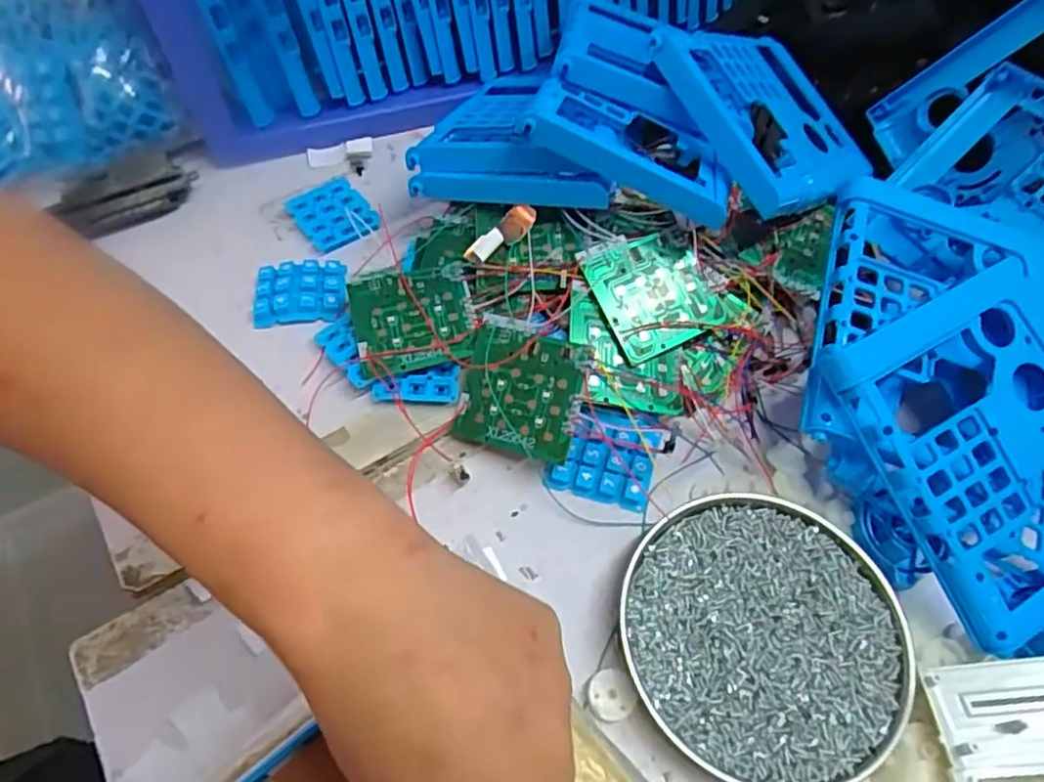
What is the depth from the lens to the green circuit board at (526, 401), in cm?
37.8
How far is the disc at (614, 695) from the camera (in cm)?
32.1
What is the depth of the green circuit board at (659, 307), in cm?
39.6
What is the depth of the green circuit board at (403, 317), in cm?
40.3
